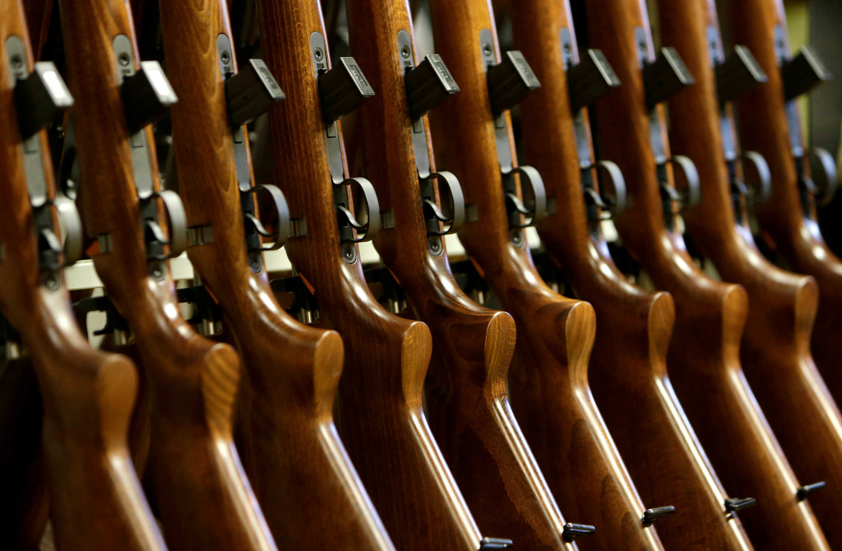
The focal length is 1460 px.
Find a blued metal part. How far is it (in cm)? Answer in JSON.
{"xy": [33, 154], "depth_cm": 114.2}
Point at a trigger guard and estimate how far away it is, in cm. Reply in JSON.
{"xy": [70, 229], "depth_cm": 113.7}
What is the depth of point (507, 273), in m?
1.48
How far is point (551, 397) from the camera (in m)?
1.45
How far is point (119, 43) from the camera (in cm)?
120.8
